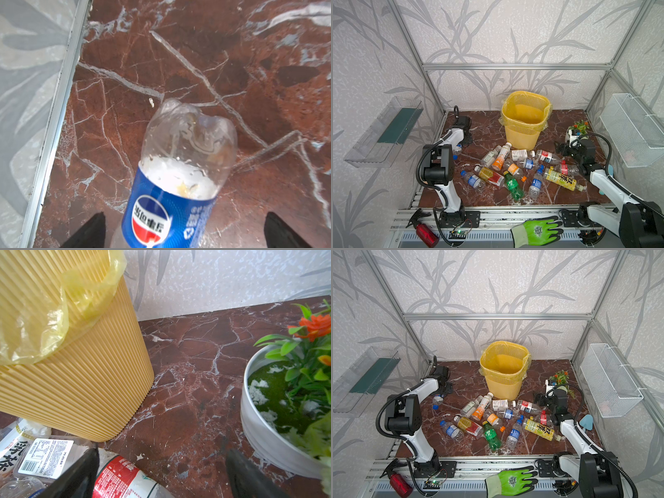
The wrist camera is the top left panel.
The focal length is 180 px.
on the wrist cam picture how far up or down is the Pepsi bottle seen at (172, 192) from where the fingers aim 0.3 inches up
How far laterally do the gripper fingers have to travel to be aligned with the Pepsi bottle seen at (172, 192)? 0.2 inches to the left
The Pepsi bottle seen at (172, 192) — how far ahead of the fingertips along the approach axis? 0.5 inches
